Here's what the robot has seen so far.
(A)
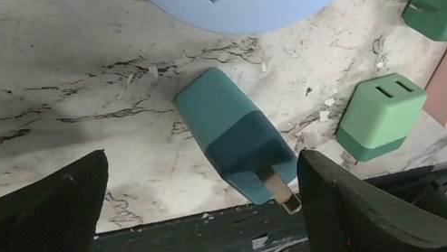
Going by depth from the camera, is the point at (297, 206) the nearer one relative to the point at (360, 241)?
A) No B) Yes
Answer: A
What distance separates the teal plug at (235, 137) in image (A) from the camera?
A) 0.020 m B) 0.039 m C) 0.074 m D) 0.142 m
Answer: D
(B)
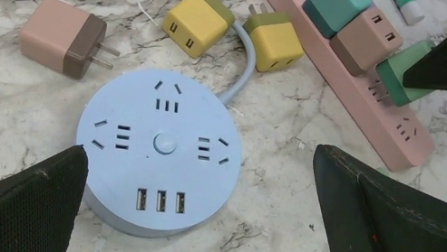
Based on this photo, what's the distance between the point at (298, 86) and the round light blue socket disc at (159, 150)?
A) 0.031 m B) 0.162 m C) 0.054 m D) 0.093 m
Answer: B
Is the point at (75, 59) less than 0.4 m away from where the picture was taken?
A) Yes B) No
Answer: A
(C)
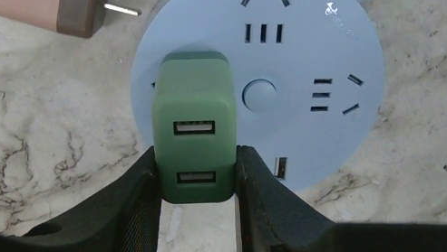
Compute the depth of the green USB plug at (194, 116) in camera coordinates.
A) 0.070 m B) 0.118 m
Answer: B
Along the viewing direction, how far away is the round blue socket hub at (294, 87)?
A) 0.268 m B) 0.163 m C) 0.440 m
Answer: B
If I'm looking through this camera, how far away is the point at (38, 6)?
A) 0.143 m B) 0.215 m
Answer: A
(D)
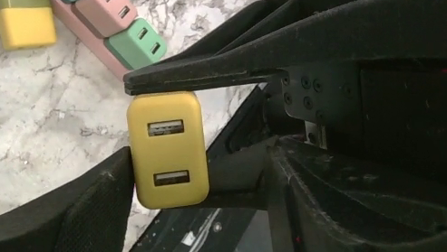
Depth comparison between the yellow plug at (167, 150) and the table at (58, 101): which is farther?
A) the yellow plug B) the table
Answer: B
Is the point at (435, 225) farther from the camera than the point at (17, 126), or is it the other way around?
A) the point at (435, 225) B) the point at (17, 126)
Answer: B
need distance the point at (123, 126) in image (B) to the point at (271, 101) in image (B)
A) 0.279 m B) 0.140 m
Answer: B
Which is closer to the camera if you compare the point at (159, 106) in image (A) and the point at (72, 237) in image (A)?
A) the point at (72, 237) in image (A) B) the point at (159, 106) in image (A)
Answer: A
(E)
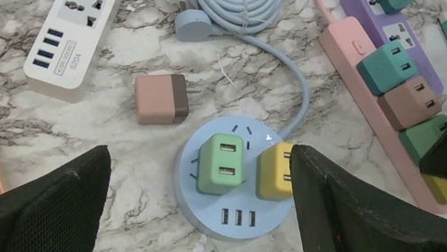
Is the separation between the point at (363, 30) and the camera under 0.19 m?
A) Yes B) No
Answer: B
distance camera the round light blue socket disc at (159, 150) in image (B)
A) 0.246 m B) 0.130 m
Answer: A
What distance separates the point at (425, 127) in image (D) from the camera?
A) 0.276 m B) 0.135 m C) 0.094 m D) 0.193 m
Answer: B
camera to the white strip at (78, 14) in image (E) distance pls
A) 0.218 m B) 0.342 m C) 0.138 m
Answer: B
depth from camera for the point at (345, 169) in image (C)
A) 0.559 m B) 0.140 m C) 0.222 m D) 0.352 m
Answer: C
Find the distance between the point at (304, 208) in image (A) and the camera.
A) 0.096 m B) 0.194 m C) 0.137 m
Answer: C
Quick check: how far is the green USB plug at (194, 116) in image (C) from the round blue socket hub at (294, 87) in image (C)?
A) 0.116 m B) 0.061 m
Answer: B
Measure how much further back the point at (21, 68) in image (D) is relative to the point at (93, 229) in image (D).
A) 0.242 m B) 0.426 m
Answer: A
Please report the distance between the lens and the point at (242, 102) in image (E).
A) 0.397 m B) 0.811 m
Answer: A
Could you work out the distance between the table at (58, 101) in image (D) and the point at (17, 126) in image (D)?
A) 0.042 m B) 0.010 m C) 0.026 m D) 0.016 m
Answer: A
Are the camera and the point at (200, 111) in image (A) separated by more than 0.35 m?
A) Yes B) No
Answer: B
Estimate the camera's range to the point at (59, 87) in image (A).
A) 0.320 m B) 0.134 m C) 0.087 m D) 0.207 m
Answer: B
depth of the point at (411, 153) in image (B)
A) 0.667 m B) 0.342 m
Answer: B
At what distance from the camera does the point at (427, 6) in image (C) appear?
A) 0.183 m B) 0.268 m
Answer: A
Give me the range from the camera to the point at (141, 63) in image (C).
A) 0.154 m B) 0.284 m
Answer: A
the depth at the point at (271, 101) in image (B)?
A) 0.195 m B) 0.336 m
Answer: B
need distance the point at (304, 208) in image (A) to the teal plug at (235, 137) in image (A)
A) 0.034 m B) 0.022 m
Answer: A
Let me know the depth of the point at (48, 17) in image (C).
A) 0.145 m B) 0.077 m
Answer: A
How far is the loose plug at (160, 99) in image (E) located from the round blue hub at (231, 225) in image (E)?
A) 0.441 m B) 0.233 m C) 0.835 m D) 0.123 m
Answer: D
